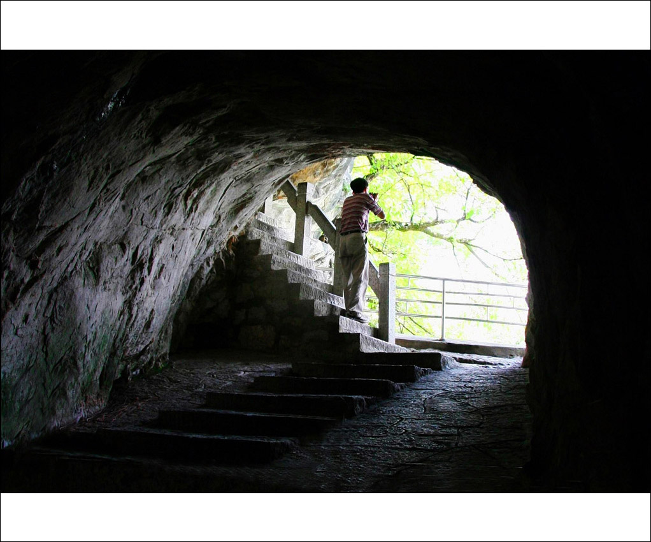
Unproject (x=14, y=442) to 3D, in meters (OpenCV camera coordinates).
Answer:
(-2.06, 1.13, 3.87)

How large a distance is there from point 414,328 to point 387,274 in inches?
344

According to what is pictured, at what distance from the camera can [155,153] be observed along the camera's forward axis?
13.3ft

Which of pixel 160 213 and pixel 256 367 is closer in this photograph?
pixel 160 213

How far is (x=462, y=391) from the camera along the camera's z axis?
16.1 ft

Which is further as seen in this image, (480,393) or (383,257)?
(383,257)

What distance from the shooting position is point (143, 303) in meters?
5.40

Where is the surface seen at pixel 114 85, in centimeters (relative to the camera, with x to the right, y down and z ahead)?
(-108, -95, 298)

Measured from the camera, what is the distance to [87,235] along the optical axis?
4105 mm

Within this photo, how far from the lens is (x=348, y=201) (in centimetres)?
716

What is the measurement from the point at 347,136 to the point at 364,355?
7.72 ft

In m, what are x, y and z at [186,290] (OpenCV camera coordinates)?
(-1.56, 0.22, 6.58)

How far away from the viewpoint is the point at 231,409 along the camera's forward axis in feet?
15.7

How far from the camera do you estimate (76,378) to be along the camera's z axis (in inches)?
181

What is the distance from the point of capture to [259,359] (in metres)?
6.47

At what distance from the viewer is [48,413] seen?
168 inches

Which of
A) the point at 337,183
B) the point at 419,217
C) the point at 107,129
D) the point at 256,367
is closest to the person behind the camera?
the point at 107,129

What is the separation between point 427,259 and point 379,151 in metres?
10.4

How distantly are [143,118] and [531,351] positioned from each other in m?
3.82

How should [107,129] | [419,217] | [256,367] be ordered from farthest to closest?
[419,217] → [256,367] → [107,129]

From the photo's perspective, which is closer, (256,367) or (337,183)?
(256,367)

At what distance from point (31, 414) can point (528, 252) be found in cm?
352

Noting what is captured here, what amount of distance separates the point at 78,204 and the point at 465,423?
2992 millimetres
